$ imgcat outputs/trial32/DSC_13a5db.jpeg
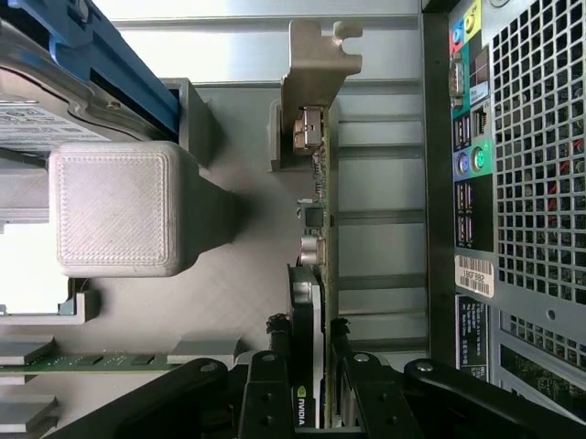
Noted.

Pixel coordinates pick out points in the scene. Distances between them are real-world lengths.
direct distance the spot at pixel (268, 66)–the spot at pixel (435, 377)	18.9 cm
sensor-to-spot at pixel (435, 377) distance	9.6 cm
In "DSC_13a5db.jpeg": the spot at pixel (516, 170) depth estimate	14.8 cm
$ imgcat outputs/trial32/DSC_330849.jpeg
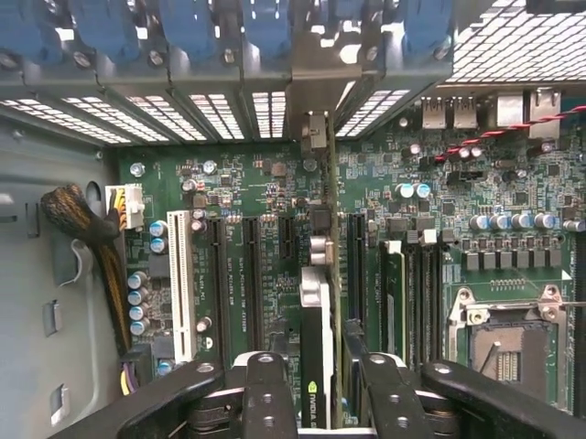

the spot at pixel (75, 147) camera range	17.3 cm
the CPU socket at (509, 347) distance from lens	22.0 cm
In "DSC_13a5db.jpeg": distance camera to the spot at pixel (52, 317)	19.7 cm
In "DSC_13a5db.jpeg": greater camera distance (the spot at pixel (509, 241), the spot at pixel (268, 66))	the spot at pixel (268, 66)
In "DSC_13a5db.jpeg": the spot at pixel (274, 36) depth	21.5 cm
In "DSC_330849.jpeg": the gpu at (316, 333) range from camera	14.6 cm
